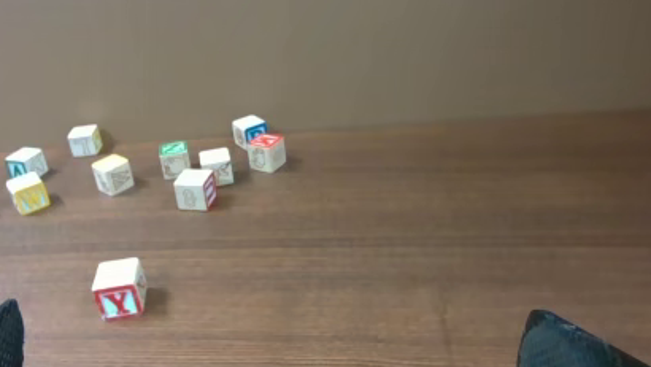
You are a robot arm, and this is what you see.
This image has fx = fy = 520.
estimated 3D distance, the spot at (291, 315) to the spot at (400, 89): 340 mm
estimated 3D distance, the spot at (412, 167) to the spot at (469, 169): 55 mm
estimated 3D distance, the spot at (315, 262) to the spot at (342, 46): 280 mm
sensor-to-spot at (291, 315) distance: 367 mm
